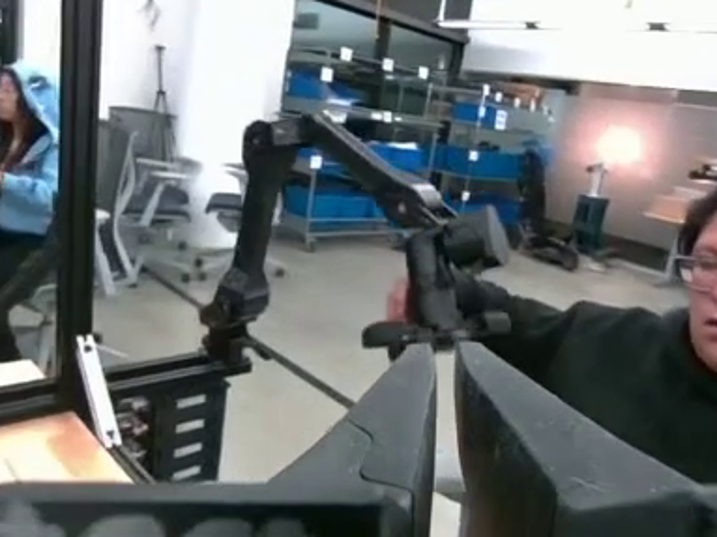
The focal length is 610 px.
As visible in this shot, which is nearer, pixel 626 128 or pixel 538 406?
pixel 538 406

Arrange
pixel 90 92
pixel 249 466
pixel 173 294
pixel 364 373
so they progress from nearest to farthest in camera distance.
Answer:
pixel 90 92
pixel 249 466
pixel 364 373
pixel 173 294

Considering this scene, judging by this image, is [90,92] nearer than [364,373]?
Yes

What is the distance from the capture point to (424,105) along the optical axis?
5.427 meters

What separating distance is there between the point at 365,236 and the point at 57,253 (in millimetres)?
4889

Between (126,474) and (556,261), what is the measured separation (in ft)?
15.940

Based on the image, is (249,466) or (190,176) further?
(190,176)

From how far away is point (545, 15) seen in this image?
503.1 cm

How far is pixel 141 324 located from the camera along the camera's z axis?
3267mm

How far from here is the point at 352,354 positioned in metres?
3.379

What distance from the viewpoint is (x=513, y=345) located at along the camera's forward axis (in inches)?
29.43

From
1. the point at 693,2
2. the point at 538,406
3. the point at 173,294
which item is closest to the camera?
the point at 538,406

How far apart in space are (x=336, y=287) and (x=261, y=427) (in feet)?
6.891

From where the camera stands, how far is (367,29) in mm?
5253

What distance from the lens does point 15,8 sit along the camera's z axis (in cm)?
422.5

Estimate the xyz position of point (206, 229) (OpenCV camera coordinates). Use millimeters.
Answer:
(-1078, -282, 4421)

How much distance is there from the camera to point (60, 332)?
81.9 cm

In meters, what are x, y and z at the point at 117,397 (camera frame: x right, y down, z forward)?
(-0.345, 0.186, 0.891)

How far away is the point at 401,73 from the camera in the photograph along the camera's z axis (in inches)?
210.85

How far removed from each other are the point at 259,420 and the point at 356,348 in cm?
99.4

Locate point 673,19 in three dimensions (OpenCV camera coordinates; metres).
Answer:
(2.377, -1.880, 4.399)

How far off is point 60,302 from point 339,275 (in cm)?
402.8
